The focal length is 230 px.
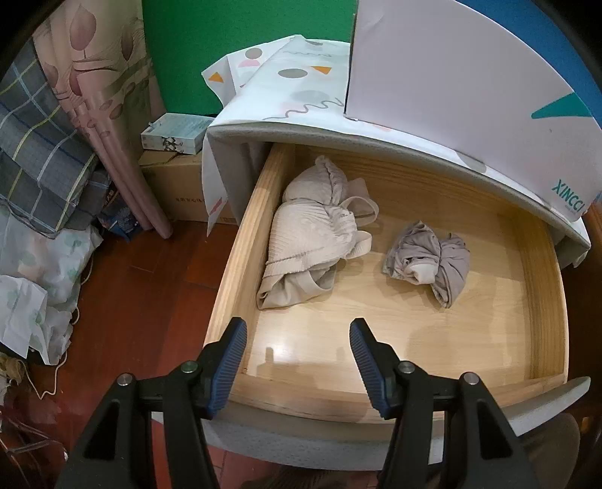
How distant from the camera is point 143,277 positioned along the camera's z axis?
1.889ft

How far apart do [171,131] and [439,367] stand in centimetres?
69.2

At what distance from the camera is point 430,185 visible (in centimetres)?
28.7

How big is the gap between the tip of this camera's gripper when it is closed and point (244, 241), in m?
0.076

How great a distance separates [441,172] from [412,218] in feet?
0.471

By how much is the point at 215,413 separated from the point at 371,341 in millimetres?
69

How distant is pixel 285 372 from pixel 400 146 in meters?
0.209

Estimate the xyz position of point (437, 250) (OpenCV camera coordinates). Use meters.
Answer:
(0.138, -0.008, 0.199)

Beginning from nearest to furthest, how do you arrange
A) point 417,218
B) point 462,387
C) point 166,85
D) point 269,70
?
point 462,387 → point 269,70 → point 417,218 → point 166,85

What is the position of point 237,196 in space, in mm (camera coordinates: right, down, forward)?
(-60, -63, 219)

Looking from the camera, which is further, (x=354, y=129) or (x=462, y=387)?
(x=354, y=129)

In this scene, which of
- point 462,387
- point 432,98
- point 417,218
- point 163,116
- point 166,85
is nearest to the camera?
point 462,387

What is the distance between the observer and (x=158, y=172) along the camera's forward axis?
0.466 metres

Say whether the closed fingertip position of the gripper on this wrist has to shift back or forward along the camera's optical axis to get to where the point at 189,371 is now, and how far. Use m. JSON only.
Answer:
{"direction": "back", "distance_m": 0.061}

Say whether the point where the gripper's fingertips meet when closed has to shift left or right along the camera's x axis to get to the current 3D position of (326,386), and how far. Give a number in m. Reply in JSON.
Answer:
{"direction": "right", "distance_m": 0.027}

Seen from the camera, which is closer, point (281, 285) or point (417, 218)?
point (281, 285)

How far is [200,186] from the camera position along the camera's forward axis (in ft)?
1.669

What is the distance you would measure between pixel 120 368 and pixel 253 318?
1.889 feet

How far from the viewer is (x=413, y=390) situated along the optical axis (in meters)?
0.060

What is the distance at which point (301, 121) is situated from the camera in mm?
140

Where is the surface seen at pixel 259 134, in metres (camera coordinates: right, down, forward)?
(-0.027, -0.088, 0.146)

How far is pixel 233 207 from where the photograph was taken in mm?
234

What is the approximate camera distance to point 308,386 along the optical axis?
192mm

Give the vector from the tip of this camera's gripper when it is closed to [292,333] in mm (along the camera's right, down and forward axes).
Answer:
(-5, 36, 83)

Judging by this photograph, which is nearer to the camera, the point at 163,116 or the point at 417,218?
the point at 417,218

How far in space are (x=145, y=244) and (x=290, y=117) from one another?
68.0 cm

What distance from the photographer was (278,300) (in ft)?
0.699
